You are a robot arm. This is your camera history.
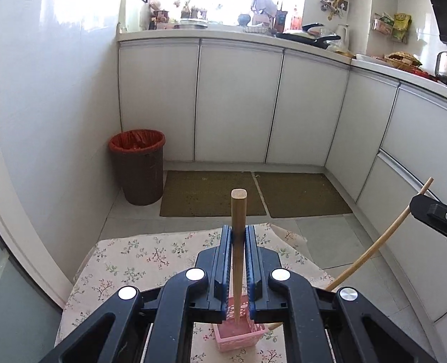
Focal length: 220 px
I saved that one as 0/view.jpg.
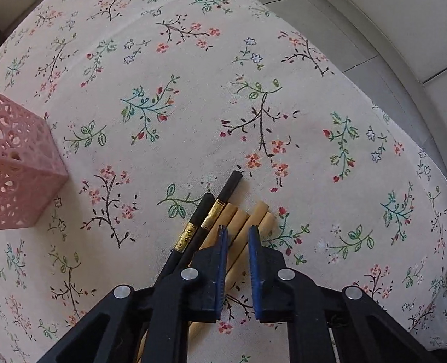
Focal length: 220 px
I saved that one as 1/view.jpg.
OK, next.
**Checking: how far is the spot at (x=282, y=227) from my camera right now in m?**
about 0.139 m

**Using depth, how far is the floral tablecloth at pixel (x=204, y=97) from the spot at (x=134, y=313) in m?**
about 0.136 m

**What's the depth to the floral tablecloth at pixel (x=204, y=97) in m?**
about 0.146 m

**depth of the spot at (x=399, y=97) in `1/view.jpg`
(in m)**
about 0.442 m

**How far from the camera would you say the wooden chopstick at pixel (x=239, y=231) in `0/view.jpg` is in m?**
about 0.113 m

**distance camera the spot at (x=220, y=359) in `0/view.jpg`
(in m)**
about 0.286 m

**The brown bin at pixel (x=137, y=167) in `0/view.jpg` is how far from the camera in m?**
about 0.871 m

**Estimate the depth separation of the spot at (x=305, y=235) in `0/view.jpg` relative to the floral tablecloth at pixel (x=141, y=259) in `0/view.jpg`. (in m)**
about 0.454 m

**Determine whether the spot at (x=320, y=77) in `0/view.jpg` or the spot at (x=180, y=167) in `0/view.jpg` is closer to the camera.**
the spot at (x=320, y=77) in `0/view.jpg`

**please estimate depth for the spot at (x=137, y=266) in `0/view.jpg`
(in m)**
about 0.436 m

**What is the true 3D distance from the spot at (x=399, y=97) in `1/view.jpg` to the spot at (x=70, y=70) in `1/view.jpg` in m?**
about 0.729 m

